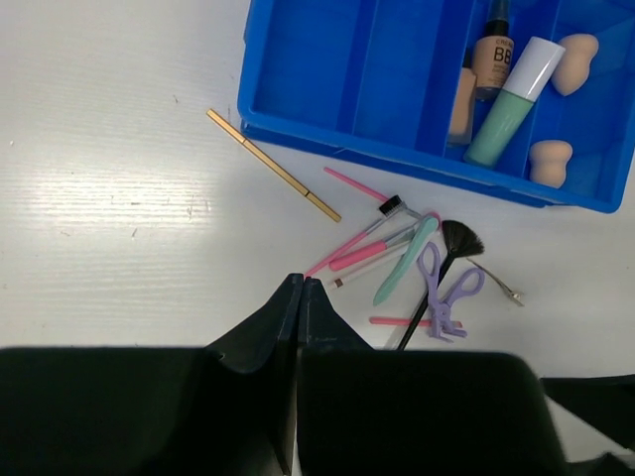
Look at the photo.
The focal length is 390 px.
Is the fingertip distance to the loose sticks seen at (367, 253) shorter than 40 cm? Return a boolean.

True

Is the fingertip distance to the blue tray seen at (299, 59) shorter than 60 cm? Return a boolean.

True

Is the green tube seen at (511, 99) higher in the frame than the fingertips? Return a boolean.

True

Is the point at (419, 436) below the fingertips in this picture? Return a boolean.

True

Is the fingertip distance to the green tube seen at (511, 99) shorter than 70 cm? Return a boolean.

True

